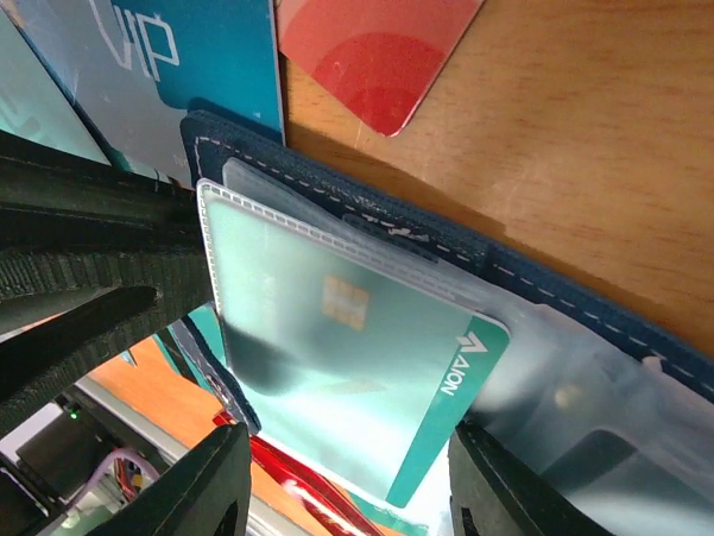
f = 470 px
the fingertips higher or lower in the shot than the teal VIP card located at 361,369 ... lower
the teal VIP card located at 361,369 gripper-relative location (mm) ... right by 2 / up by 18 / forward by 3
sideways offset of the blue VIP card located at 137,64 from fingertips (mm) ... left by 39
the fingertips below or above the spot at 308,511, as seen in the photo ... above
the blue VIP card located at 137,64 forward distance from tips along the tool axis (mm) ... 22
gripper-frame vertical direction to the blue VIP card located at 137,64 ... up
